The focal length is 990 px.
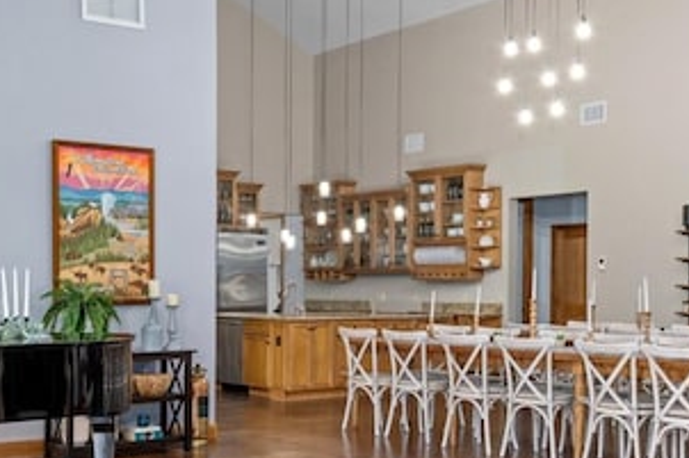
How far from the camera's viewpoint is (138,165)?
745 centimetres

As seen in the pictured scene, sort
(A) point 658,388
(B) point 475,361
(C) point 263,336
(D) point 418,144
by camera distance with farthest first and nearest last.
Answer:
(D) point 418,144, (C) point 263,336, (B) point 475,361, (A) point 658,388

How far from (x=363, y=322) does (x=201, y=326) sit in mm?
3480

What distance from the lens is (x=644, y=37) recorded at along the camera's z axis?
11.1m

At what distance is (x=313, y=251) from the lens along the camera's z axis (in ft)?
47.7

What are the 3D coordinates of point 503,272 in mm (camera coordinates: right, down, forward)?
(1955, 548, 12385)

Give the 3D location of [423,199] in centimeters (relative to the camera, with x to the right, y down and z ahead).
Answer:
(103, -38, 1327)

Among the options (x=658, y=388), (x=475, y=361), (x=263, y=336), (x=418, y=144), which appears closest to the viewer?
(x=658, y=388)

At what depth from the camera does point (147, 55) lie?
757cm

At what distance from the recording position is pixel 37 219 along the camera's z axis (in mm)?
6934

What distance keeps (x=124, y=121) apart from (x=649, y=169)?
6.17m

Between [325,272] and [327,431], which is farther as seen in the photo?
[325,272]

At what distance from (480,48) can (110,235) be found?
22.6 ft

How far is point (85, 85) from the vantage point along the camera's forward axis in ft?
23.7

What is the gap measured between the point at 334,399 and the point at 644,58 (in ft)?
16.6

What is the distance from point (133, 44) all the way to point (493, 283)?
6.47 metres

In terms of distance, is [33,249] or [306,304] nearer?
[33,249]

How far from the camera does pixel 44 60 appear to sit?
7025 mm

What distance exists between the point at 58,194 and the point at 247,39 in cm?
780

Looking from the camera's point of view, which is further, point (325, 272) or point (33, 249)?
point (325, 272)

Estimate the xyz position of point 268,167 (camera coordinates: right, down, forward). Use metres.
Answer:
(-1.12, -0.89, 14.38)

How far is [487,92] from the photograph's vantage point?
12.7 metres

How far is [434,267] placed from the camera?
1299 cm
